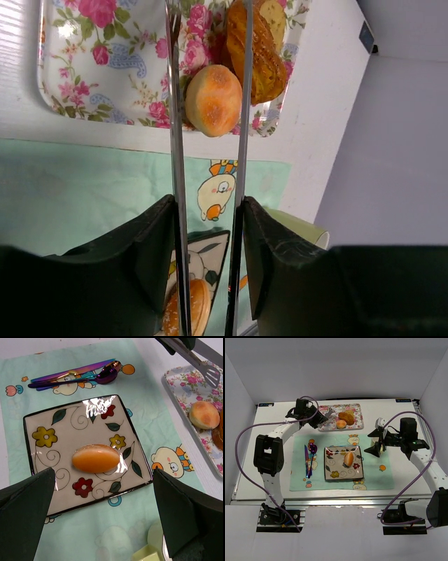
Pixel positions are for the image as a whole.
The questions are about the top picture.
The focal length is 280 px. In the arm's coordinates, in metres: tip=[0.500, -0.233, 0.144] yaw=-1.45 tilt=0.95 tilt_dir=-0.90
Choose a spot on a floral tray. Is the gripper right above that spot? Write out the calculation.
Floral tray: at (105, 77)
Where the gripper would land: (98, 150)
Offset right in the image ≈ 0.015 m
Offset up in the image ≈ 0.055 m
Image right, in the arm's axes = (cos(yaw), sin(yaw)) = (cos(-1.45), sin(-1.45)) = (0.121, -0.993)
Image up, in the arm's axes = (-sin(yaw), cos(yaw)) = (0.993, 0.121)
Move = offset right × image right + offset up × image up = 0.015 × (0.121, -0.993) + 0.055 × (0.993, 0.121) = (0.056, -0.008) m
New position = tip + move = (0.500, -0.233) + (0.056, -0.008) = (0.556, -0.241) m
Length of the move = √(0.056² + (-0.008)²) = 0.057 m
Lined up (within 0.02 m)? 0.057 ≥ 0.02, so no
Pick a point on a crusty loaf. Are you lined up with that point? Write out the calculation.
Crusty loaf: at (262, 56)
Where the gripper would land: (98, 150)
Offset right in the image ≈ 0.141 m
Offset up in the image ≈ 0.065 m
Image right, in the arm's axes = (cos(yaw), sin(yaw)) = (cos(-1.45), sin(-1.45)) = (0.121, -0.993)
Image up, in the arm's axes = (-sin(yaw), cos(yaw)) = (0.993, 0.121)
Move = offset right × image right + offset up × image up = 0.141 × (0.121, -0.993) + 0.065 × (0.993, 0.121) = (0.082, -0.132) m
New position = tip + move = (0.500, -0.233) + (0.082, -0.132) = (0.582, -0.365) m
Length of the move = √(0.082² + (-0.132)²) = 0.155 m
Lined up (within 0.02 m)? 0.155 ≥ 0.02, so no
